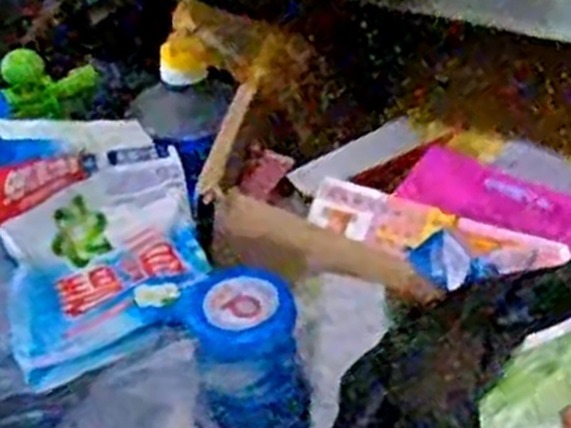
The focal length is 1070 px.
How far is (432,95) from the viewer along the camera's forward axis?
0.97 metres

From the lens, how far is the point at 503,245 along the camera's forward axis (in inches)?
30.57

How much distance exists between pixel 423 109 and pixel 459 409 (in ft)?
1.59

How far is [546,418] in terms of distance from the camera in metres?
0.50

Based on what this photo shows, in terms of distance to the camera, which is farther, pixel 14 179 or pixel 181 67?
pixel 181 67

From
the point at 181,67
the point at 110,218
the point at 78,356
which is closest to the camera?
the point at 78,356

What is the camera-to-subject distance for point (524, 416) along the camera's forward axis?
19.78 inches

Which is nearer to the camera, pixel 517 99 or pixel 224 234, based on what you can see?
pixel 224 234

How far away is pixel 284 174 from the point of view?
86.1 centimetres

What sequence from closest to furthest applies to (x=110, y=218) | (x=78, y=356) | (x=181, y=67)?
(x=78, y=356)
(x=110, y=218)
(x=181, y=67)

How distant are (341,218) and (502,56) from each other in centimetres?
24.8

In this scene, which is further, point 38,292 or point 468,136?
point 468,136

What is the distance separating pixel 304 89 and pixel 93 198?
0.718ft

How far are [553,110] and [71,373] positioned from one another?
48.3 cm

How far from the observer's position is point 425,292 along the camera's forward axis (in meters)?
0.70

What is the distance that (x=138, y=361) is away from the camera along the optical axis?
654 mm

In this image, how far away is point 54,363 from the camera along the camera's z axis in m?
0.67

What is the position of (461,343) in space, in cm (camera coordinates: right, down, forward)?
(9.3, 6.9, 56.2)

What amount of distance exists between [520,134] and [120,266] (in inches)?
15.77

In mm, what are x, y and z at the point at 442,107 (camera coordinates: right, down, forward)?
(144, -97, 968)

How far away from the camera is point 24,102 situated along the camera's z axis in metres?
0.88

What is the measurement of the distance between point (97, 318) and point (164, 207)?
0.366ft

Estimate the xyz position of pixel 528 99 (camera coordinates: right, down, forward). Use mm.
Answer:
(216, -102, 932)
